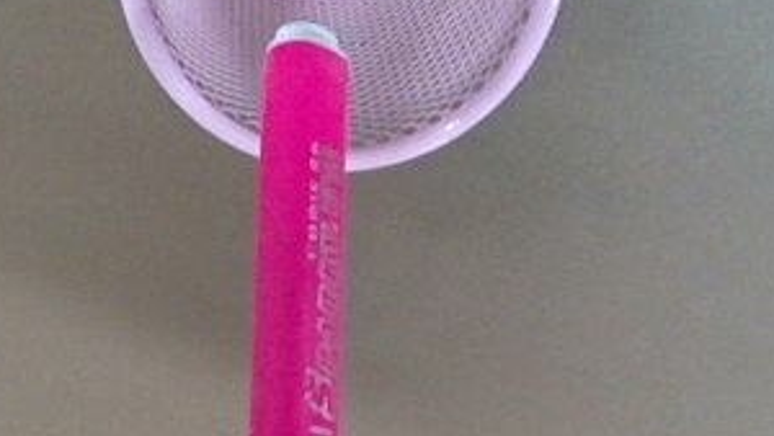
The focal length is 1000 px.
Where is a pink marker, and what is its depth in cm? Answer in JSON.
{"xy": [297, 223], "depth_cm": 16.3}
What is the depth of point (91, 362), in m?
0.382
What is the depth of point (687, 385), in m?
0.416
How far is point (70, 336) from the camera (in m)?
0.373
